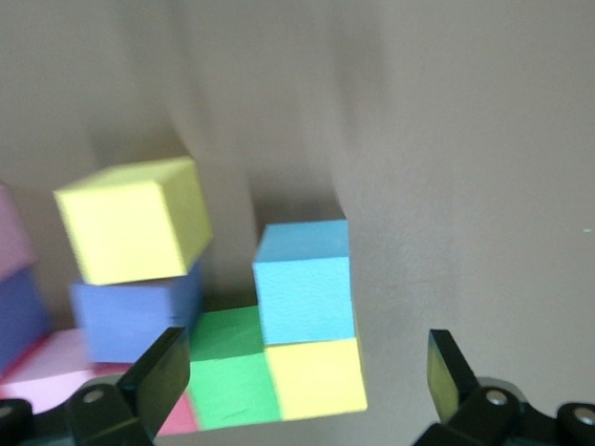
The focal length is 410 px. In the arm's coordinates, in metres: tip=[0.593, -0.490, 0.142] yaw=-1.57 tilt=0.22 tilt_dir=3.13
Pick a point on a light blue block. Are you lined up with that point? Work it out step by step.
Light blue block: pixel (301, 262)
Going straight down, the gripper lands at: (315, 272)
Offset right in the picture ≈ -0.008 m
Offset up in the picture ≈ 0.006 m
Picture right, in the arm's axes = (cos(yaw), sin(yaw)) = (cos(-1.57), sin(-1.57)) = (0.001, -1.000)
Picture up, in the arm's axes = (-sin(yaw), cos(yaw)) = (1.000, 0.001)
Move = offset right × picture right + offset up × picture up = -0.008 × (0.001, -1.000) + 0.006 × (1.000, 0.001) = (0.006, 0.008) m
Target = tip + move = (0.593, -0.490) + (0.006, 0.008) = (0.599, -0.482) m
Distance to move = √(0.006² + 0.008²) = 0.010 m
Lined up (within 0.02 m)? 0.010 < 0.02, so yes
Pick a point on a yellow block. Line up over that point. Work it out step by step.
Yellow block: pixel (317, 378)
Going straight down, the gripper lands at: (315, 272)
Offset right in the picture ≈ -0.002 m
Offset up in the picture ≈ -0.075 m
Picture right, in the arm's axes = (cos(yaw), sin(yaw)) = (cos(-1.57), sin(-1.57)) = (0.001, -1.000)
Picture up, in the arm's axes = (-sin(yaw), cos(yaw)) = (1.000, 0.001)
Move = offset right × picture right + offset up × picture up = -0.002 × (0.001, -1.000) + (-0.075) × (1.000, 0.001) = (-0.075, 0.002) m
Target = tip + move = (0.593, -0.490) + (-0.075, 0.002) = (0.518, -0.488) m
Distance to move = √((-0.075)² + 0.002²) = 0.075 m
Lined up already (within 0.02 m)? 0.075 ≥ 0.02, so no
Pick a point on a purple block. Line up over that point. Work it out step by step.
Purple block: pixel (14, 254)
Going straight down, the gripper lands at: (315, 272)
Offset right in the picture ≈ -0.226 m
Offset up in the picture ≈ -0.015 m, after correcting for the viewing angle (in raw pixels, the point is above the landing spot)
Picture right, in the arm's axes = (cos(yaw), sin(yaw)) = (cos(-1.57), sin(-1.57)) = (0.001, -1.000)
Picture up, in the arm's axes = (-sin(yaw), cos(yaw)) = (1.000, 0.001)
Move = offset right × picture right + offset up × picture up = -0.226 × (0.001, -1.000) + (-0.015) × (1.000, 0.001) = (-0.015, 0.226) m
Target = tip + move = (0.593, -0.490) + (-0.015, 0.226) = (0.578, -0.264) m
Distance to move = √((-0.015)² + 0.226²) = 0.226 m
Lined up already (within 0.02 m)? 0.226 ≥ 0.02, so no
